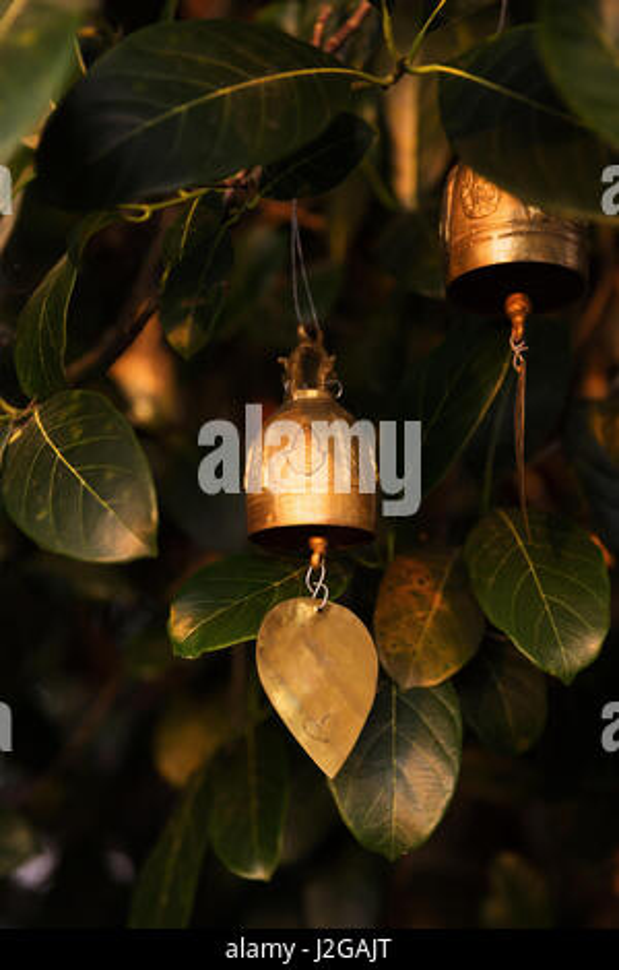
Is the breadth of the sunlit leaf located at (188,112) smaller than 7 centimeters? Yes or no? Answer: Yes.
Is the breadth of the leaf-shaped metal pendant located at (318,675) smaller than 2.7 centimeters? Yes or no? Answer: No.
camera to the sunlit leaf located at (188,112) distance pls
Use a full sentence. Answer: The distance from the camera to the sunlit leaf located at (188,112) is 57.6 centimeters.
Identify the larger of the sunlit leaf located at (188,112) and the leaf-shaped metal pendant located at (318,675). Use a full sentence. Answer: Of the sunlit leaf located at (188,112) and the leaf-shaped metal pendant located at (318,675), the object with the longer maximum extent is the sunlit leaf.
